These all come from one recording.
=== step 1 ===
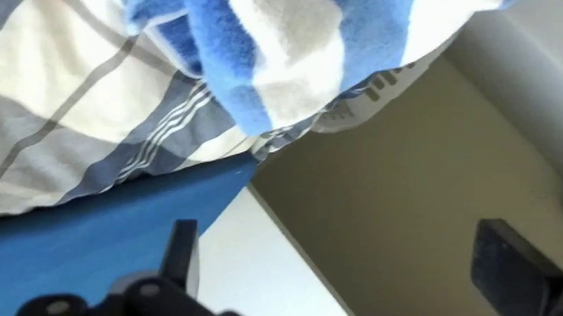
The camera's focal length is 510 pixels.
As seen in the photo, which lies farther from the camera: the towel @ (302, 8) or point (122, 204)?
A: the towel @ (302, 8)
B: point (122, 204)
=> B: point (122, 204)
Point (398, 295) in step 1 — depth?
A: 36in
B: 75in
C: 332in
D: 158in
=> B: 75in
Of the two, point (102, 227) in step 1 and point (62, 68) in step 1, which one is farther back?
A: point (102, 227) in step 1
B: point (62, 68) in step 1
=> A: point (102, 227) in step 1
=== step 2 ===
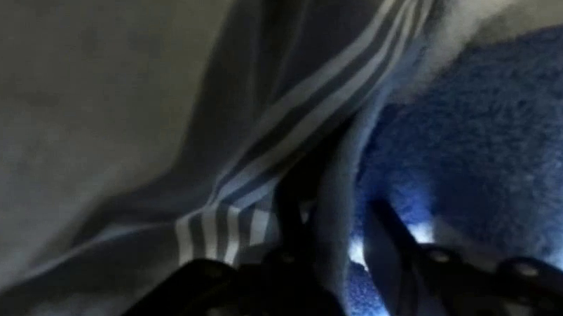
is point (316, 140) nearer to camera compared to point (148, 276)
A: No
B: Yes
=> A: No
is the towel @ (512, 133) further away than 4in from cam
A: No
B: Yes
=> B: Yes
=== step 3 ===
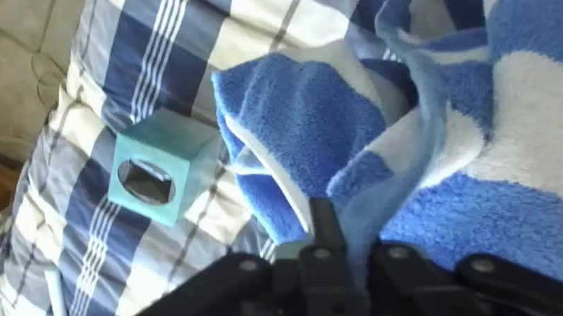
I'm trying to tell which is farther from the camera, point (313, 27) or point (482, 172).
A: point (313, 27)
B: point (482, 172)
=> A: point (313, 27)
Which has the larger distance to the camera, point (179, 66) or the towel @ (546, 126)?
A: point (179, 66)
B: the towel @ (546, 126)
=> A: point (179, 66)
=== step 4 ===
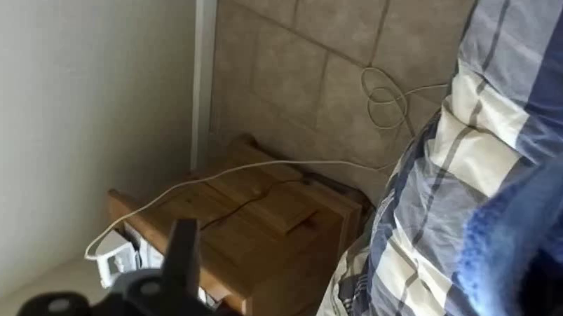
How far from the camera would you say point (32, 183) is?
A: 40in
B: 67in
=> B: 67in
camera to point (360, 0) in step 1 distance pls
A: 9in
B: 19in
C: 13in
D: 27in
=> C: 13in
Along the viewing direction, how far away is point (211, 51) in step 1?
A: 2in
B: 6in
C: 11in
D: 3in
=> C: 11in
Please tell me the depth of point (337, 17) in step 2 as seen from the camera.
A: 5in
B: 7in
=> A: 5in
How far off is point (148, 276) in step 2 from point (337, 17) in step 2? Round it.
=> 3in
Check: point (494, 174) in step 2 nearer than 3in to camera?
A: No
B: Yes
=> A: No
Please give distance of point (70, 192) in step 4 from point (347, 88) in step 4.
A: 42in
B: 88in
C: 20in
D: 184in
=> A: 42in
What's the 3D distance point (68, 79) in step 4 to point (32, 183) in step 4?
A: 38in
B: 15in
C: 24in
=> B: 15in
